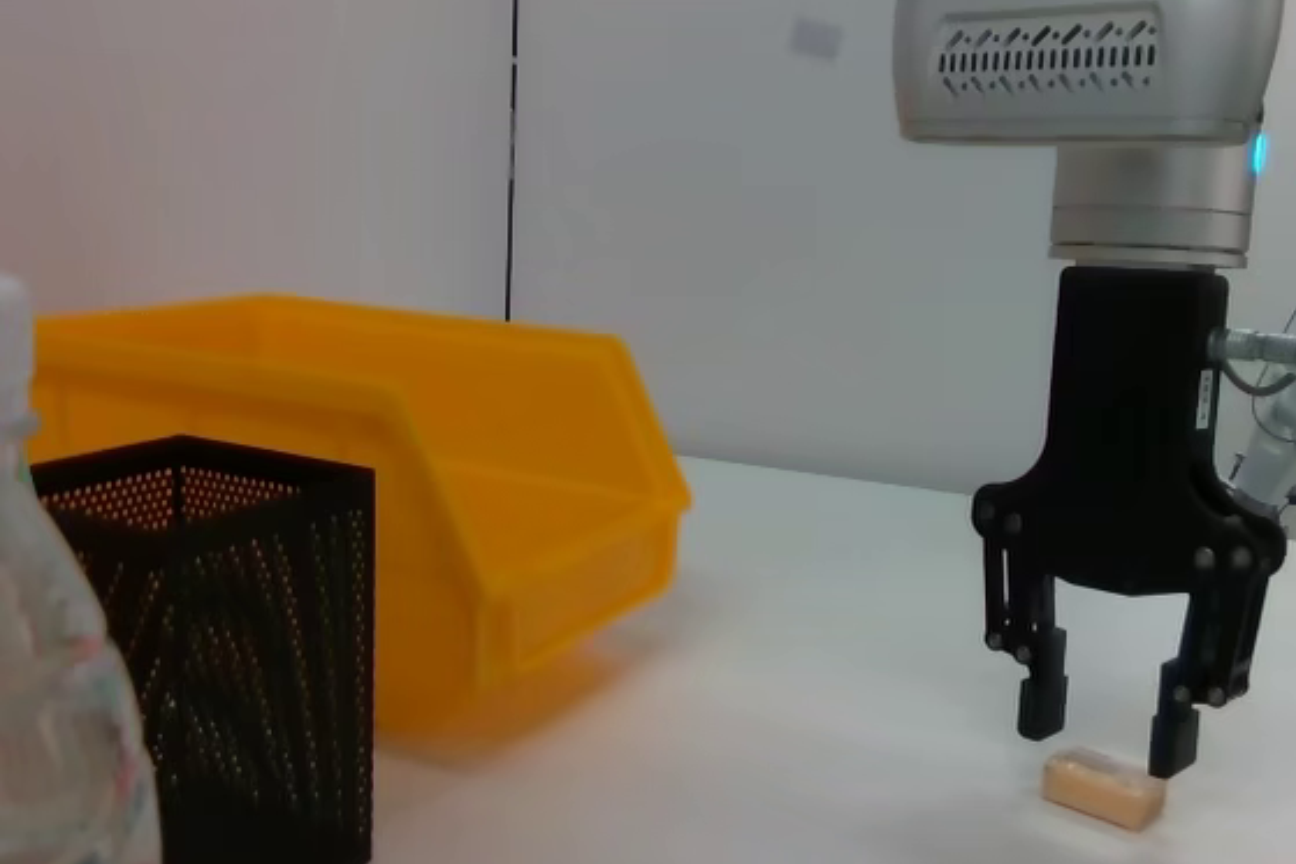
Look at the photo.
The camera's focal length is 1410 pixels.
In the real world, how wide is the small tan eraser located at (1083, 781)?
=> 1.9 centimetres.
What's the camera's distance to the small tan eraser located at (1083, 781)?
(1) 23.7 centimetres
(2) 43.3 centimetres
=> 2
